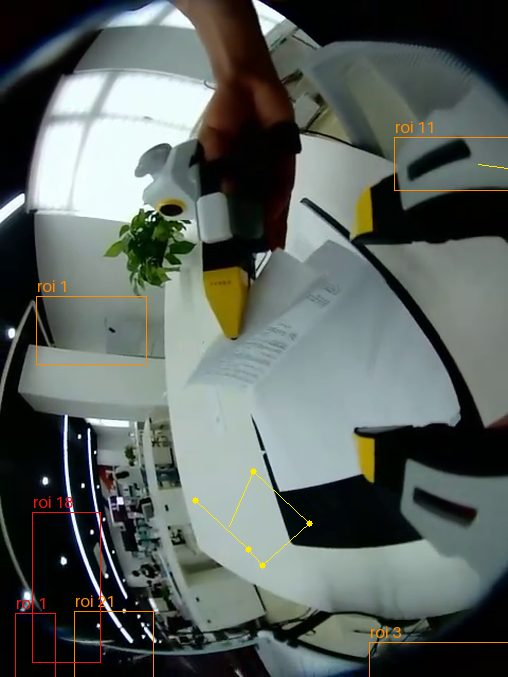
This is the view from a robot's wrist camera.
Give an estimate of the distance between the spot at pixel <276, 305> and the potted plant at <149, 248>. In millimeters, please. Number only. 814
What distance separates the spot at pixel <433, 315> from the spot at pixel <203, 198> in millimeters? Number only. 213
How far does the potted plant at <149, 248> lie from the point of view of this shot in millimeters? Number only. 769
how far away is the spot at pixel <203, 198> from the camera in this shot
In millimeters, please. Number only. 121
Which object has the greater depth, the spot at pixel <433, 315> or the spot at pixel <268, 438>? spot at pixel <268, 438>
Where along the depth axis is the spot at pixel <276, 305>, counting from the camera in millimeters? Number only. 159
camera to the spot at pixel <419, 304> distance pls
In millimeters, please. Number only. 170
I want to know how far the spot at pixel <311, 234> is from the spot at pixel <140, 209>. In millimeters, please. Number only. 789
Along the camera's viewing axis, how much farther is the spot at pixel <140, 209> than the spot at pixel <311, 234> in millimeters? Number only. 433
